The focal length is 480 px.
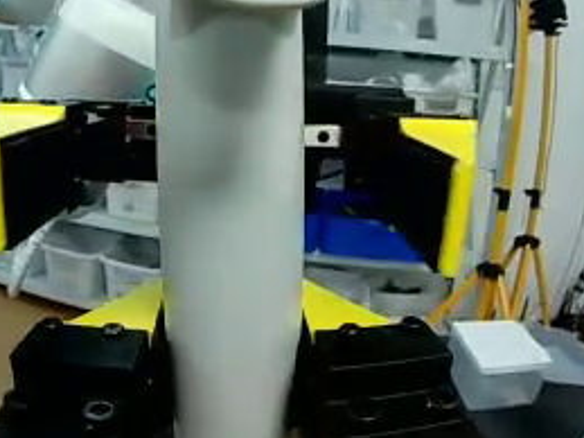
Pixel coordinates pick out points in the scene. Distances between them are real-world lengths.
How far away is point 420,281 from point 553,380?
70.75 inches

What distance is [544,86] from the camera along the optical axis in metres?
1.79

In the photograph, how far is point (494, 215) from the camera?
1.71 m

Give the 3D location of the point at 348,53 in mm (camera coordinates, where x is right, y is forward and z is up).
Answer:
(267, 2063, 742)

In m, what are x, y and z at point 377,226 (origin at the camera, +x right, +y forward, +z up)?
(0.318, 1.761, -0.036)

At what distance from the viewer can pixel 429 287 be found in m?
2.29

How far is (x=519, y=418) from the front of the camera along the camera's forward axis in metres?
0.50

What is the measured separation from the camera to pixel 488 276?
1723 mm

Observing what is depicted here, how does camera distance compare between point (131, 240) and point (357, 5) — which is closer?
point (357, 5)

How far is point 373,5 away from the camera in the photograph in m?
1.69

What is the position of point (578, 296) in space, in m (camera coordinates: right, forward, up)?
(1.620, 2.343, -0.529)

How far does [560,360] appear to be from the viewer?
0.59 m

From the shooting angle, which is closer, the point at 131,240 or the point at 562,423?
the point at 562,423

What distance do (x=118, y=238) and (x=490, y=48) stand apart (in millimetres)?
1863

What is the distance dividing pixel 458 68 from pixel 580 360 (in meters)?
1.20

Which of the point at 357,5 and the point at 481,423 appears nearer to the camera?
the point at 481,423

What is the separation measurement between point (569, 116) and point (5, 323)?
2.95m

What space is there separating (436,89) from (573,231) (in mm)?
1426

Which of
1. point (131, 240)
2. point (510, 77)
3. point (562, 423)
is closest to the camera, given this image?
point (562, 423)

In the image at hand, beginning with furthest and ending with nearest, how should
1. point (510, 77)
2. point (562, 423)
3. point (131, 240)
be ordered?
point (131, 240) → point (510, 77) → point (562, 423)

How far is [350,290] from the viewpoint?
2.08 m

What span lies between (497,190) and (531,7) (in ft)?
2.73

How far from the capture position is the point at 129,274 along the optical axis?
77.86 inches
